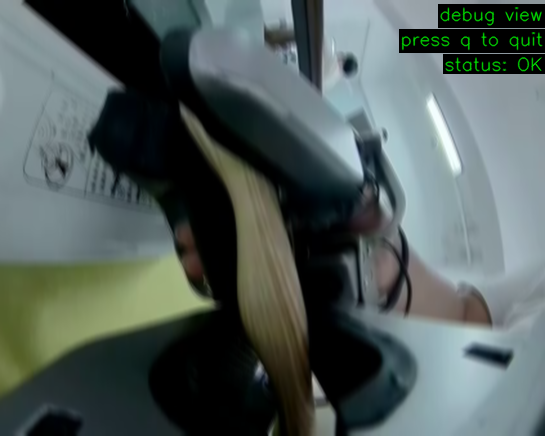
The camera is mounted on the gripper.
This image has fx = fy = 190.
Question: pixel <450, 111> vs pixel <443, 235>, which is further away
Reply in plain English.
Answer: Pixel <443, 235>, I'd say.

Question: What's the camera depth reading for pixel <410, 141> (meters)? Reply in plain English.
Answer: Maybe 2.86m.

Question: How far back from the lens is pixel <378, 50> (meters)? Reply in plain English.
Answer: Estimated at 2.58m.

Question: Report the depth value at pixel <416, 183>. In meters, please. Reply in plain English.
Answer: Estimated at 2.81m.

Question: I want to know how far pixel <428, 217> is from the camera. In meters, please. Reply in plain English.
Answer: Depth: 2.73m.

